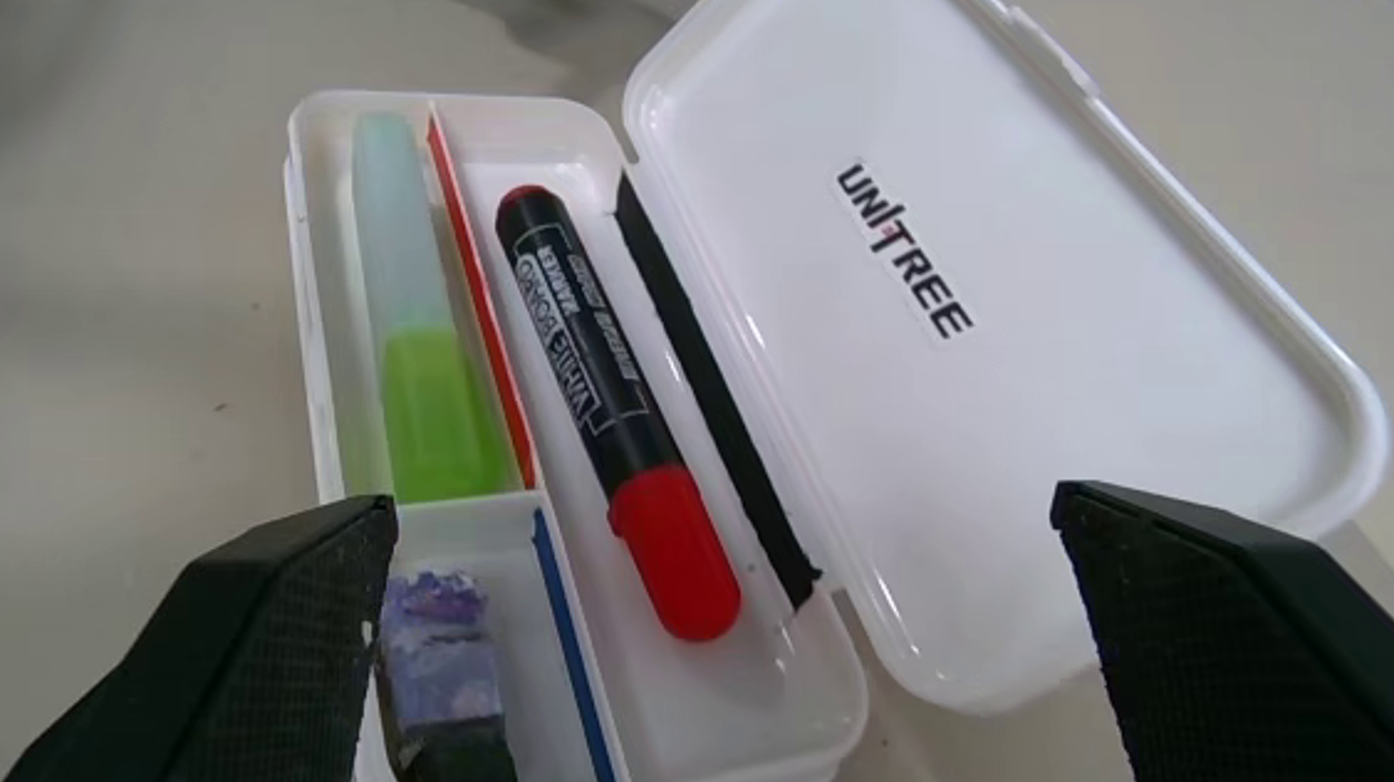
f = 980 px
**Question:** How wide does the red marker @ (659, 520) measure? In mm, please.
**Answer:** I'd say 17 millimeters.

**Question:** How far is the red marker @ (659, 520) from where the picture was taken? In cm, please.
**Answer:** 19.5 centimeters or so.

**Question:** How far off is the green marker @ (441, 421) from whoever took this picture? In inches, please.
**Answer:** It's roughly 7.9 inches from the lens.

